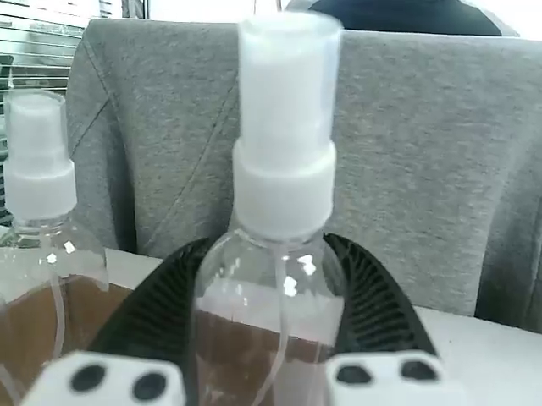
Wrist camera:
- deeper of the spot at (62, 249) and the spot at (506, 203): the spot at (506, 203)
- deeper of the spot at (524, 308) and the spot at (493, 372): the spot at (524, 308)
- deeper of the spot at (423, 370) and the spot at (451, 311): the spot at (451, 311)
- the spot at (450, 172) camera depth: 234 mm
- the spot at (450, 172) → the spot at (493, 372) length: 123 mm
